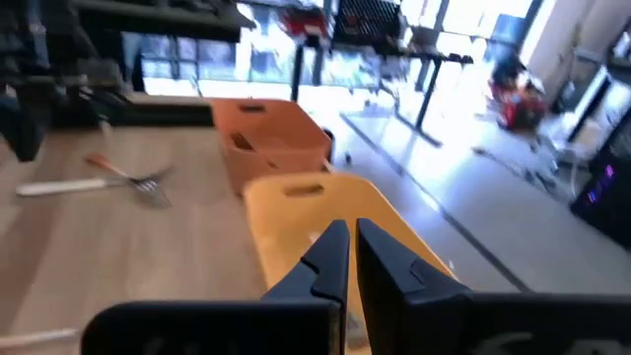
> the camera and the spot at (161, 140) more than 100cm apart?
No.
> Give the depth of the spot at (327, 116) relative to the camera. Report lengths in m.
3.34m from the camera.
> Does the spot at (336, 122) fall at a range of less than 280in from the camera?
Yes.
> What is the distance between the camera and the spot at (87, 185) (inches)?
Its depth is about 16in.
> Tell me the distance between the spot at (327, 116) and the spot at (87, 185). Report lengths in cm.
Approximately 303cm.
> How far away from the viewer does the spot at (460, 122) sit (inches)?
Maybe 152in.
